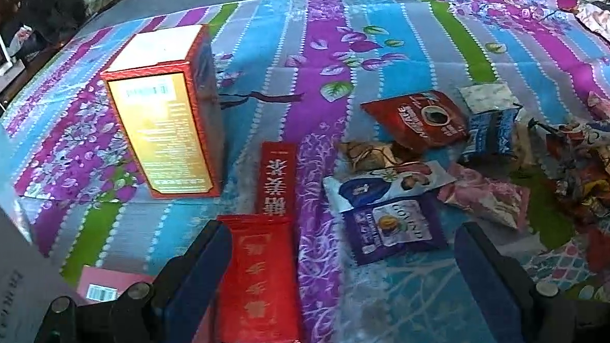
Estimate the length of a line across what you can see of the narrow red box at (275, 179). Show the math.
Real span ≈ 3.4 cm
Opposite edges: (258, 178), (296, 181)
Apparent span = sqrt((296 - 258)^2 + (181 - 178)^2) = 38 px
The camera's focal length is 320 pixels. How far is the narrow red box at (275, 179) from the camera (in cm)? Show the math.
Depth = focal length * real span / apparent span = 320 * 3.4 / 38 = 28.6 cm
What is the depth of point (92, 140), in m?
0.329
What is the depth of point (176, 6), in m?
0.717
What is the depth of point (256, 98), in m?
0.376
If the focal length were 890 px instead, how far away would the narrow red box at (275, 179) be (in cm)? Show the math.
Depth = focal length * real span / apparent span = 890 * 3.4 / 38 = 79.6 cm
